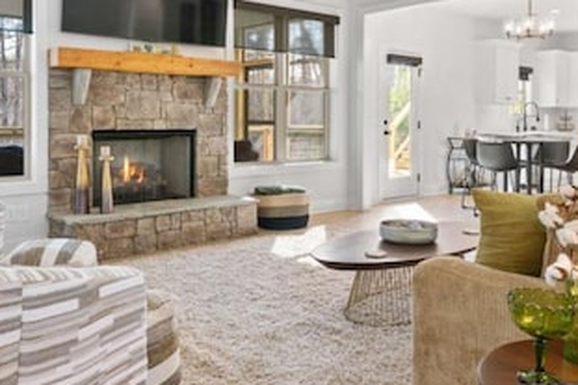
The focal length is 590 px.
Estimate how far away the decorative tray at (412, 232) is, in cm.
326.6
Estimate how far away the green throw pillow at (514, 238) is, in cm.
197.2
